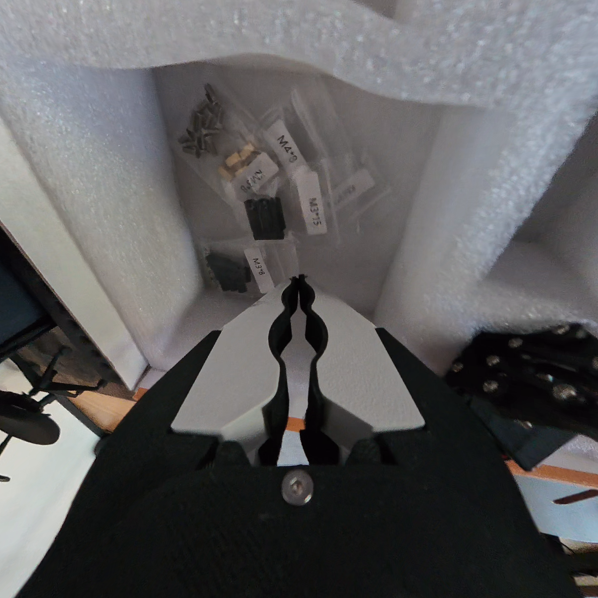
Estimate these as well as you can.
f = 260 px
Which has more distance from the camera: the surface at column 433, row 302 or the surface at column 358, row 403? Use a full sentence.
Looking at the surface at column 358, row 403 and the surface at column 433, row 302, the one further back is the surface at column 433, row 302.
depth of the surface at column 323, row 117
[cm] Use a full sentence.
From the look of it, the surface at column 323, row 117 is 11.1 cm from the camera.
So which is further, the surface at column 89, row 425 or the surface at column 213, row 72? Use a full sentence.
Of the surface at column 89, row 425 and the surface at column 213, row 72, the camera is farther from the surface at column 89, row 425.
